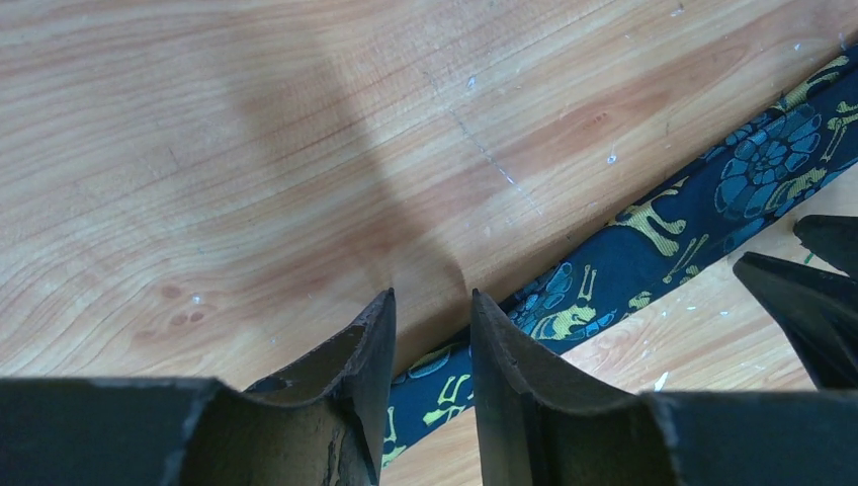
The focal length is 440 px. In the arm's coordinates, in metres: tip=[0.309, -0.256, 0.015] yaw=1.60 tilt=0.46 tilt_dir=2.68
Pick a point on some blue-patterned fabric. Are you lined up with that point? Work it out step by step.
Blue-patterned fabric: pixel (790, 151)
Going straight down, the gripper lands at: (429, 289)
Gap right in the picture: about 0.122 m
Gap up in the picture: about 0.048 m
Picture right, in the arm's axes = (cos(yaw), sin(yaw)) = (cos(1.60), sin(1.60)) = (-0.029, 1.000)
Picture up, in the arm's axes = (-sin(yaw), cos(yaw)) = (-1.000, -0.029)
Move = gap right * picture right + gap up * picture up = 0.122 * (-0.029, 1.000) + 0.048 * (-1.000, -0.029) = (-0.052, 0.121) m
Goal = tip + move = (0.309, -0.256) + (-0.052, 0.121) = (0.257, -0.135) m
Length of the move = sqrt((-0.052)^2 + 0.121^2) = 0.132 m
Lined up (within 0.02 m)? 0.132 >= 0.02, so no
